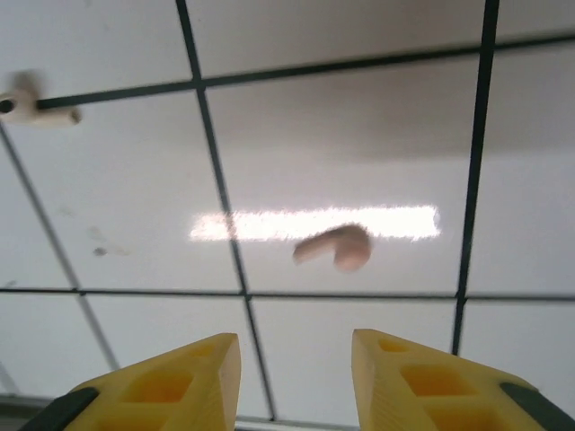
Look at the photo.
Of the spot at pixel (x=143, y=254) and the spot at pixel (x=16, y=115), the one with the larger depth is the spot at pixel (x=143, y=254).
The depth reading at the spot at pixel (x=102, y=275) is 190 millimeters.
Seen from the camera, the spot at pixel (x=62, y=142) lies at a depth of 156 millimeters.
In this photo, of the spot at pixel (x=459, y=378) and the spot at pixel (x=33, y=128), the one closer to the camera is the spot at pixel (x=459, y=378).
